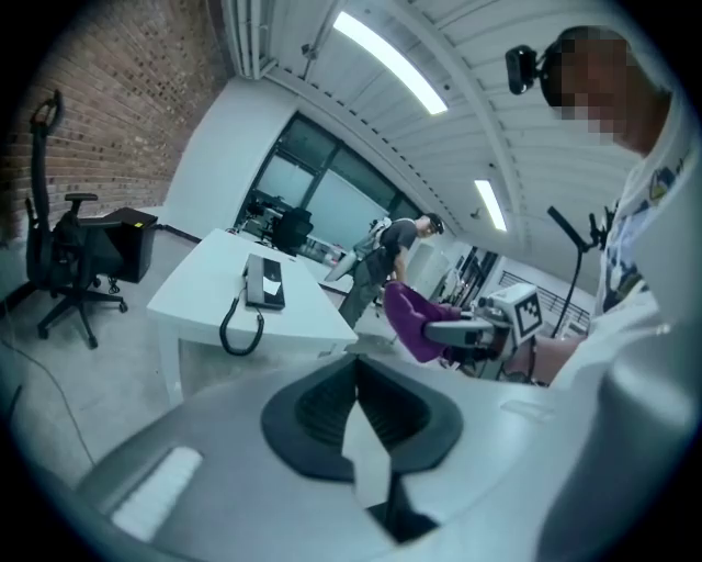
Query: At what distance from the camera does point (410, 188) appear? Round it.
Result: 10 feet
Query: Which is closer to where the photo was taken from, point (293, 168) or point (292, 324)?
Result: point (292, 324)
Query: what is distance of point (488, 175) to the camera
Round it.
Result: 5 feet
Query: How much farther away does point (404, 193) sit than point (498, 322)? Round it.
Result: 10 feet
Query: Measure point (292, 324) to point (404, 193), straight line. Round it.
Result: 12 feet
